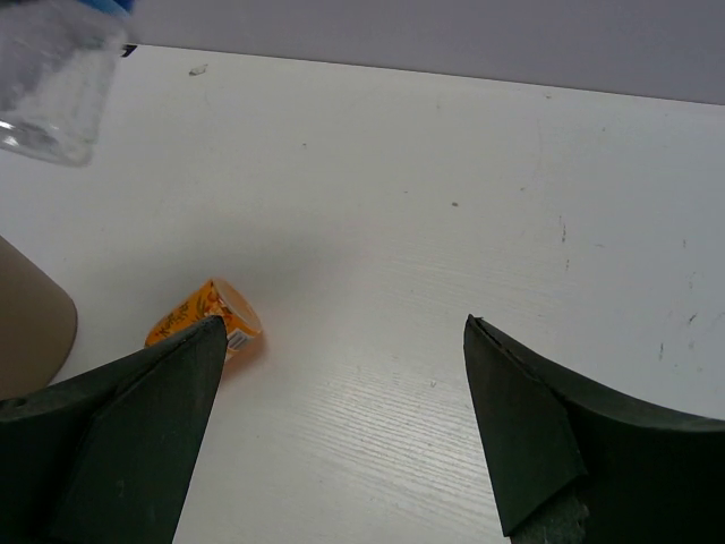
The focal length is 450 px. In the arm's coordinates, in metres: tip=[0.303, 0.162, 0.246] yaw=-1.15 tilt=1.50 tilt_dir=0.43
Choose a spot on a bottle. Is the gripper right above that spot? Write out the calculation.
Bottle: at (61, 45)
Going straight down, the gripper lands at: (398, 474)
Offset right in the image: about -0.152 m
Offset up in the image: about 0.163 m
Image right, in the arm's axes = (cos(yaw), sin(yaw)) = (cos(-1.15), sin(-1.15)) = (0.408, -0.913)
Image up, in the arm's axes = (-sin(yaw), cos(yaw)) = (0.913, 0.408)
Move = offset right * image right + offset up * image up = -0.152 * (0.408, -0.913) + 0.163 * (0.913, 0.408) = (0.087, 0.205) m
Target = tip + move = (0.303, 0.162) + (0.087, 0.205) = (0.390, 0.367) m
Distance to move = sqrt(0.087^2 + 0.205^2) = 0.223 m
Lined up (within 0.02 m)? 0.223 >= 0.02, so no
